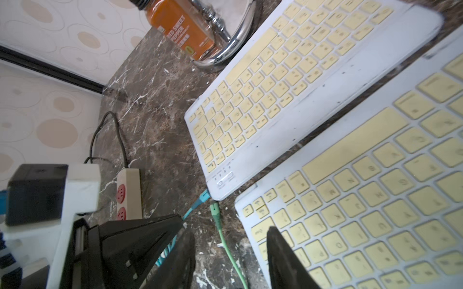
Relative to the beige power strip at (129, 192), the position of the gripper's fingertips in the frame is lower.
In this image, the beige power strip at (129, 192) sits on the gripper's left.
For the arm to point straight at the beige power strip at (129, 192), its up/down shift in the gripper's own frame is 14 cm down.
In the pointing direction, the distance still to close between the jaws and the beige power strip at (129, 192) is 19 cm.
